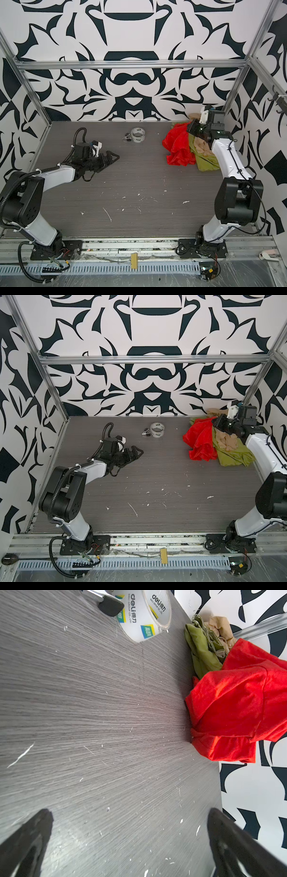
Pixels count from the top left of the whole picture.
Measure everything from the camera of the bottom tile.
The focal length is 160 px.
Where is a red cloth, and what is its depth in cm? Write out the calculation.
Location: (240, 706)
Edge pixels: (220, 670), (282, 735)
Apparent span = sqrt((282 - 220)^2 + (735 - 670)^2) = 90 px
Actual span: about 17.5 cm
Distance from the camera = focal length * actual span / apparent span = 160 * 17.5 / 90 = 31.1 cm
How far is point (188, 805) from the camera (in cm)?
38.2
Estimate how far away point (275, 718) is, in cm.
30.1
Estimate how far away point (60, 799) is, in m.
0.149
